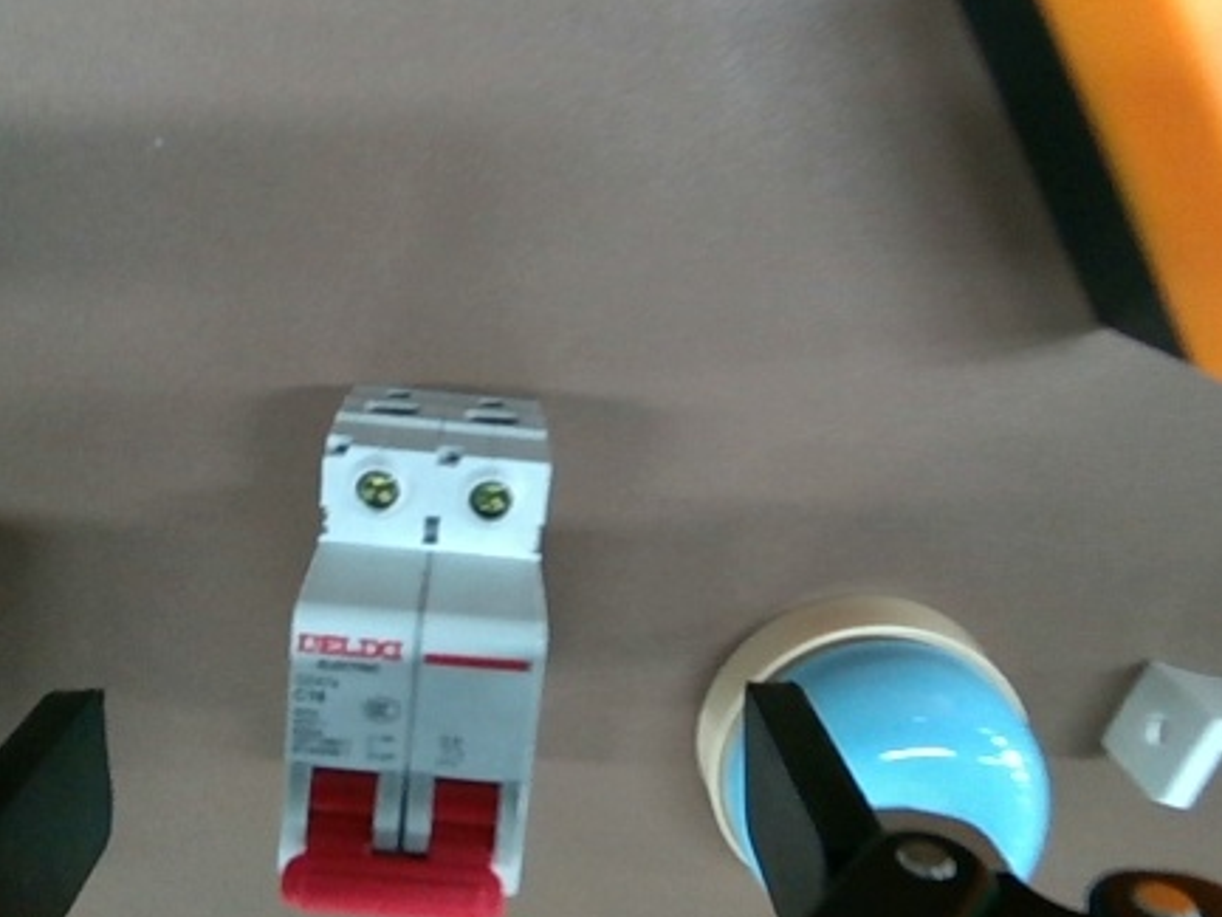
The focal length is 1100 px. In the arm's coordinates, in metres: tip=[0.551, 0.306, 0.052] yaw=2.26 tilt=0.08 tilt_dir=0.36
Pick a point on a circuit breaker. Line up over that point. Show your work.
Circuit breaker: at (419, 630)
Going straight down, the gripper lands at: (425, 706)
Gap right in the picture ≈ 0.000 m
Gap up in the picture ≈ 0.016 m
Picture right, in the arm's axes = (cos(yaw), sin(yaw)) = (cos(2.26), sin(2.26)) = (-0.636, 0.772)
Picture up, in the arm's axes = (-sin(yaw), cos(yaw)) = (-0.772, -0.636)
Move = gap right × picture right + gap up × picture up = 0.000 × (-0.636, 0.772) + 0.016 × (-0.772, -0.636) = (-0.012, -0.010) m
New position = tip + move = (0.551, 0.306) + (-0.012, -0.010) = (0.539, 0.296) m
Distance to move = √((-0.012)² + (-0.010)²) = 0.016 m
Already lined up (within 0.02 m)? 0.016 < 0.02, so yes
